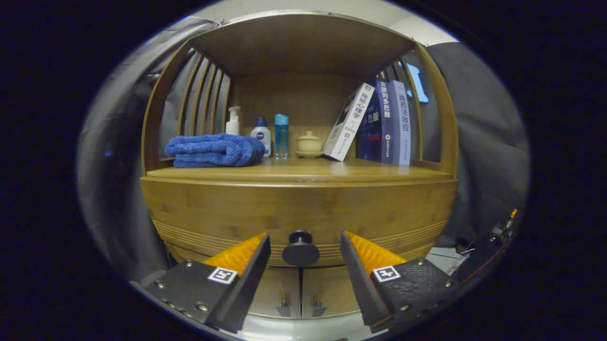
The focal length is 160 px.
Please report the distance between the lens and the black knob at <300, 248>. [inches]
5 in.
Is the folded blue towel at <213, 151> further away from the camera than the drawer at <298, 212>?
Yes.
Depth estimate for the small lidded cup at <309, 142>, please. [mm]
394 mm.
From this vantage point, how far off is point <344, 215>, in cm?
17 cm.
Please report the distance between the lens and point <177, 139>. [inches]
8 in.
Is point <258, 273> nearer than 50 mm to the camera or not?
No.
